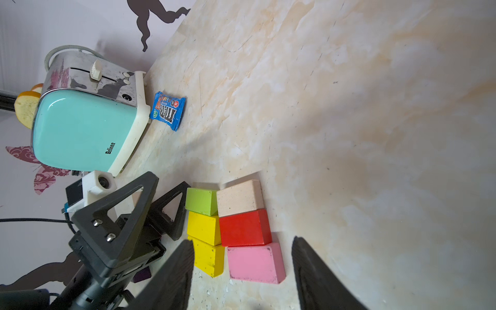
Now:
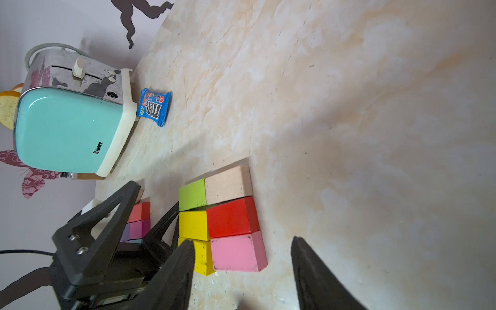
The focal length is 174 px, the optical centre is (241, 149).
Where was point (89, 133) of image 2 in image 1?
[103, 134]
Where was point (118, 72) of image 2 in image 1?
[132, 74]
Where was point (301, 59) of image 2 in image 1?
[324, 75]
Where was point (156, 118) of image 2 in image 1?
[171, 123]
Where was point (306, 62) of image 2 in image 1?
[329, 78]
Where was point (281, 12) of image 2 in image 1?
[303, 26]
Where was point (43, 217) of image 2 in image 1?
[53, 213]
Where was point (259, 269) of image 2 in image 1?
[278, 281]
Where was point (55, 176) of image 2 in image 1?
[65, 173]
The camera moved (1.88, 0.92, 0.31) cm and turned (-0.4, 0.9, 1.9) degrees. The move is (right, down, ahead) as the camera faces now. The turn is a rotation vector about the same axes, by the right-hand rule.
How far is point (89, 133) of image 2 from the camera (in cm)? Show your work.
Same point in image 1: (103, 134)
Lens distortion: small
Without the rotation = (103, 134) rotated by (0.4, -0.9, -1.9) degrees = (98, 137)
Disparity in x = 98 - 89 = 9 px, too small to triangulate
Depth by eye ≈ 40.7 cm
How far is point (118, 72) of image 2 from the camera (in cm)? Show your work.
Same point in image 1: (132, 74)
Lens distortion: small, but non-square pixels can throw off triangulation
Depth by eye ≈ 46.9 cm
